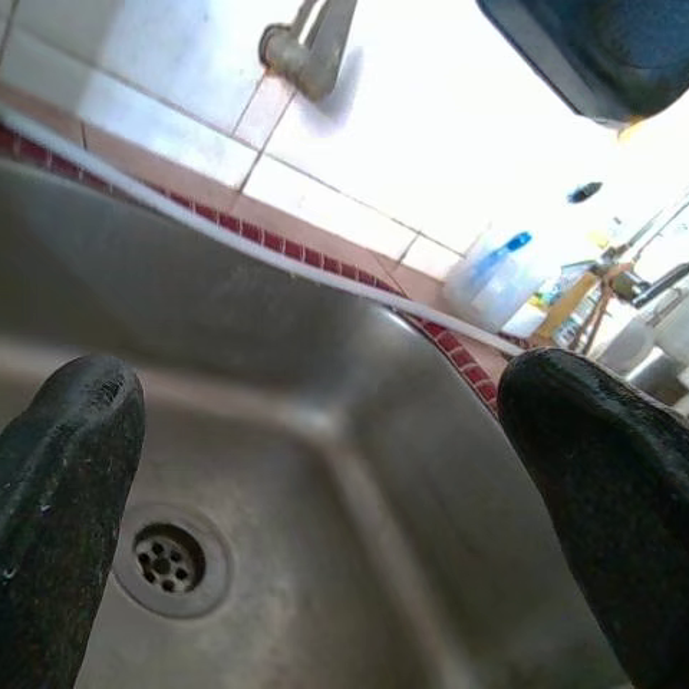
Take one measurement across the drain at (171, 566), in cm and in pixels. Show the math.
Physical size ≈ 7.2 cm
Endpoints: (162, 613), (183, 510)
Apparent size = √((183 − 162)² + (613 − 510)²) = 105 px
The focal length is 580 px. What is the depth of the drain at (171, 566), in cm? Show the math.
Depth = focal length × physical size ÷ apparent size = 580 × 7.2 ÷ 105 = 39.8 cm
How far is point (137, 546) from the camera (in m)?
0.371
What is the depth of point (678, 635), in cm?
6.4
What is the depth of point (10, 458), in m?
0.065
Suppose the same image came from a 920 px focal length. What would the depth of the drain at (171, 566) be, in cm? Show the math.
Depth = focal length × physical size ÷ apparent size = 920 × 7.2 ÷ 105 = 63.1 cm
